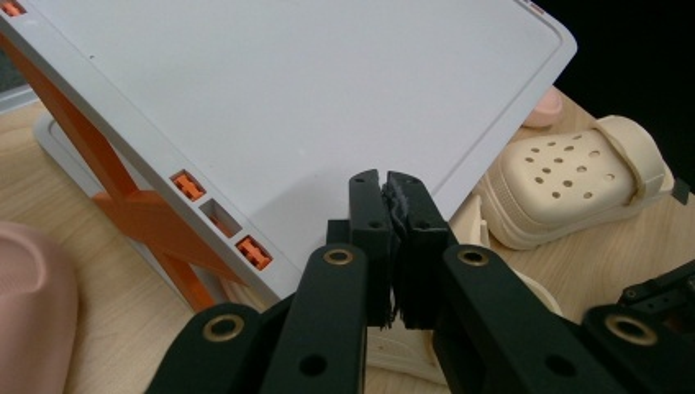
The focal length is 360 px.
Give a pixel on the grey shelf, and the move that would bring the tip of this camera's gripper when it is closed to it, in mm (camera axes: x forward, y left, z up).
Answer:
(312,105), offset (18, 23, 35)

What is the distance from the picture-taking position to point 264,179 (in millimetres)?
109

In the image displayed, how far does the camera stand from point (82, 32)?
0.12m

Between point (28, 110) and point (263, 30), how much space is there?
0.827ft

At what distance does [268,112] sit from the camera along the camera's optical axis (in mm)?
122

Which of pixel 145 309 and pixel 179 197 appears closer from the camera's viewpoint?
pixel 179 197

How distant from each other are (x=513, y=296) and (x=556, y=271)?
0.34 meters

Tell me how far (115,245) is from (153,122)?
0.18 m

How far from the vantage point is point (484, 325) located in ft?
0.18

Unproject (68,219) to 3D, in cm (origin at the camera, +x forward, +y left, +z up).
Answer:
(24.4, 19.4, -1.5)

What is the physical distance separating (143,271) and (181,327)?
47 mm

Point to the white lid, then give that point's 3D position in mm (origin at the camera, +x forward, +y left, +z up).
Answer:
(328, 91), at (135, 7, 40)

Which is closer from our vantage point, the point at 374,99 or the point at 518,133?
the point at 374,99

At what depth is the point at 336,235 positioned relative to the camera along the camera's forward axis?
0.09m

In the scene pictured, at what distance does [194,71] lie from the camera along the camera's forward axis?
0.12 meters

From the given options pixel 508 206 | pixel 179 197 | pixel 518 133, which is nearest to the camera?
pixel 179 197

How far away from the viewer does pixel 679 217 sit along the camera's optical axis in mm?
455

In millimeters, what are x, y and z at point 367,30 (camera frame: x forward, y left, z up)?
(162, -9, 76)

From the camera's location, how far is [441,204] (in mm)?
117
